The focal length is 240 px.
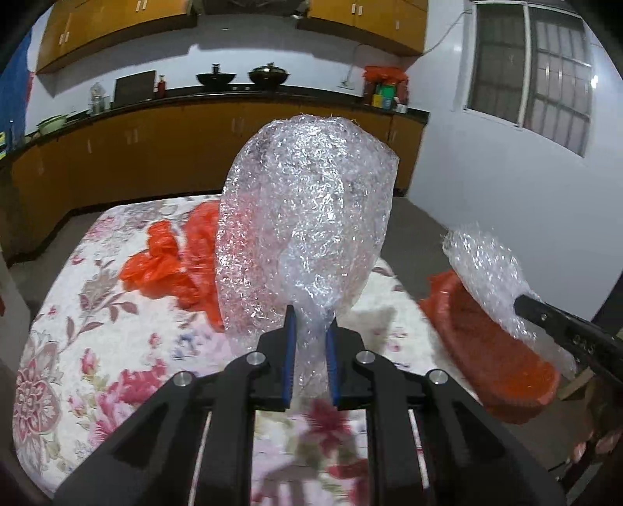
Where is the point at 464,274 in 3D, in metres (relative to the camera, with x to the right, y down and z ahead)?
(0.132, 0.017, 0.173)

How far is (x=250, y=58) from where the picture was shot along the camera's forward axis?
149.9 centimetres

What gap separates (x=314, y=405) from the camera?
7.15 inches

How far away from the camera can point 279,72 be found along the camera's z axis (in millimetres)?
1364

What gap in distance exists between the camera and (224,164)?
1520 millimetres

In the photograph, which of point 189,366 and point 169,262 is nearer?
point 189,366

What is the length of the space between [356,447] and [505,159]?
1771 millimetres

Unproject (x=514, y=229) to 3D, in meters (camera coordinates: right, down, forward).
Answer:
(1.323, -0.159, 1.118)

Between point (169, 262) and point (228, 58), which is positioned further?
point (228, 58)

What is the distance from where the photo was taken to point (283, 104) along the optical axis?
139.1cm

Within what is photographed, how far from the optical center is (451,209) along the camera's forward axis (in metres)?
1.647

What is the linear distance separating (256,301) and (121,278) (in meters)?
0.244

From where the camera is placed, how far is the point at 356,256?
0.130 metres

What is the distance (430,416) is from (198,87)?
7.457 ft

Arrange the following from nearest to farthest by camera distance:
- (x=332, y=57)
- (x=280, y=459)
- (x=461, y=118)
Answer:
(x=280, y=459)
(x=461, y=118)
(x=332, y=57)

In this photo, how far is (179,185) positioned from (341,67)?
1.798 m

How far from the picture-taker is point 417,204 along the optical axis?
2026mm
